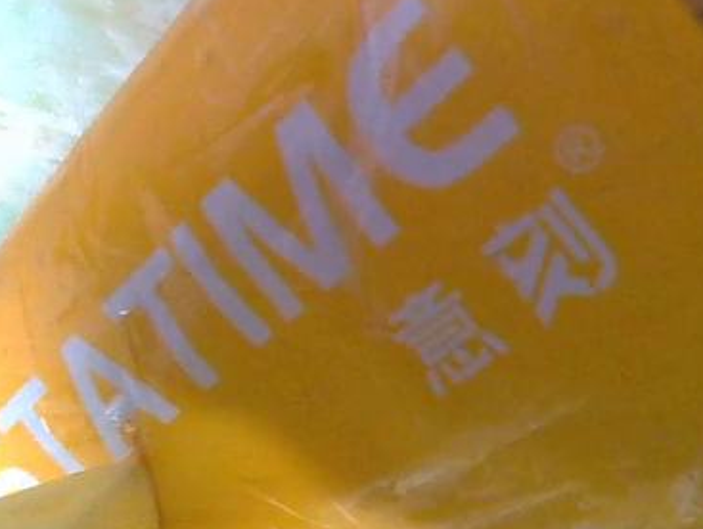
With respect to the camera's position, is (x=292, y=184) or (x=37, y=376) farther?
(x=37, y=376)

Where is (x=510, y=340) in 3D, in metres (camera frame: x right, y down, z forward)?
(0.015, 0.007, 0.070)

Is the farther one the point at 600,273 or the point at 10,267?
the point at 10,267

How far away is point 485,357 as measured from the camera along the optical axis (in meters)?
0.07

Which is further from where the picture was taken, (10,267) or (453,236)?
(10,267)

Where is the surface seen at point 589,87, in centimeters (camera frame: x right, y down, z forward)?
(2.0, -1.5, 5.9)

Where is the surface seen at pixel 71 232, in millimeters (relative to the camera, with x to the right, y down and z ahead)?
(-33, -4, 91)

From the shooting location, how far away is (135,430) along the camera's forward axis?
3.75 inches

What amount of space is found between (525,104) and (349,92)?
0.02 m

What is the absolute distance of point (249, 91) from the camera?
72mm

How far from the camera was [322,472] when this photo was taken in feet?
0.28

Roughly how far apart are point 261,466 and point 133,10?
0.06 m

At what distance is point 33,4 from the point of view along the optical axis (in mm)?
104

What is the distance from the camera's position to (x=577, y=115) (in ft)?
0.20

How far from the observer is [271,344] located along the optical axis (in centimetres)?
8.1

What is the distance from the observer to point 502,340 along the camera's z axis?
7.0 centimetres

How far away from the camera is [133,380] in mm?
93

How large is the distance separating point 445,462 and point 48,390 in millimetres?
54
